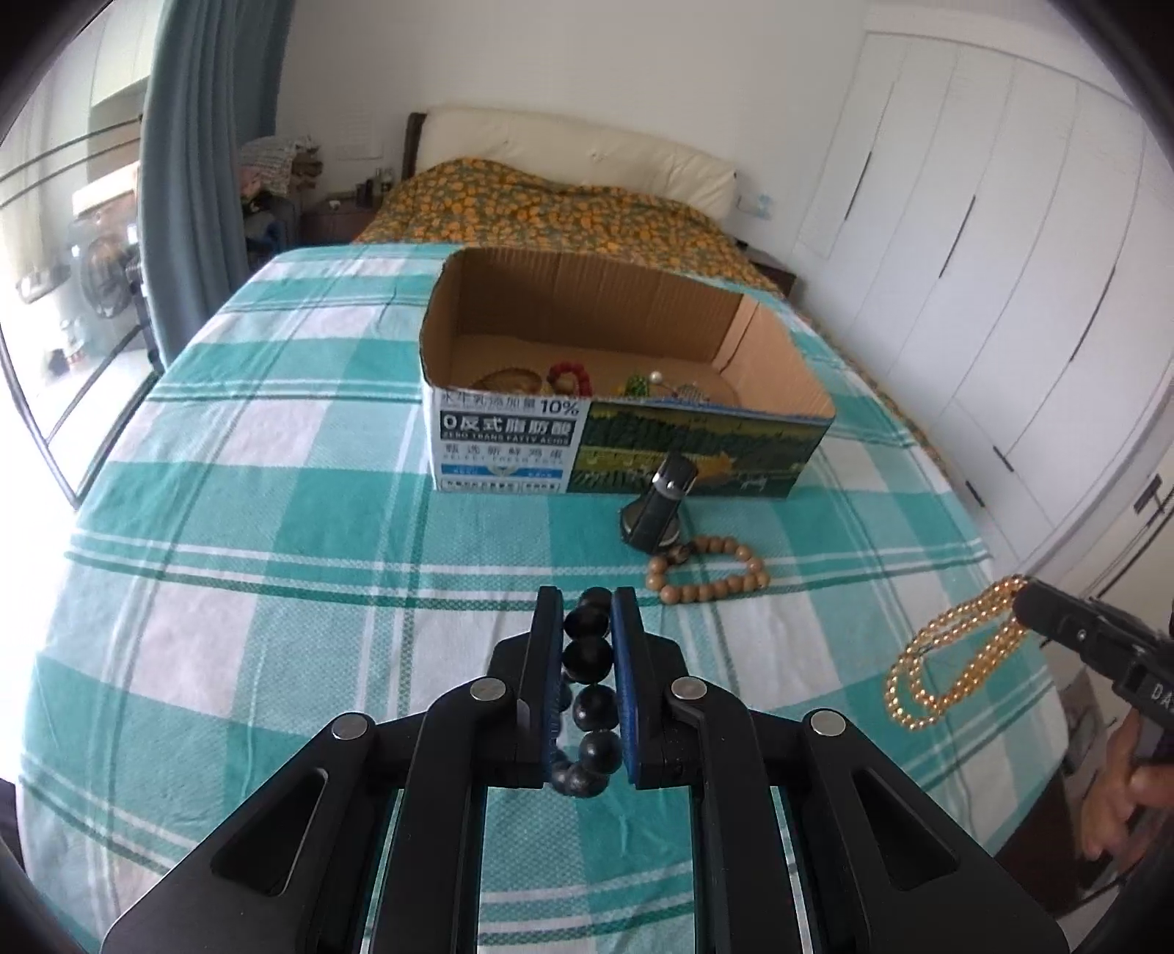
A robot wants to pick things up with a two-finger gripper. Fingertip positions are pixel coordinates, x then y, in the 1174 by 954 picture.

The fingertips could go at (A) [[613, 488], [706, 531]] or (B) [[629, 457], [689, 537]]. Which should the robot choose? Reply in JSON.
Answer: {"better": "A", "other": "blocked"}

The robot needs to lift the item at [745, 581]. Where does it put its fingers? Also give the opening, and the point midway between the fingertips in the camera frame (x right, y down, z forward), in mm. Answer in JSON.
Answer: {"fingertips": [[614, 517], [711, 508]], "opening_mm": 64, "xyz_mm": [47, 15, 257]}

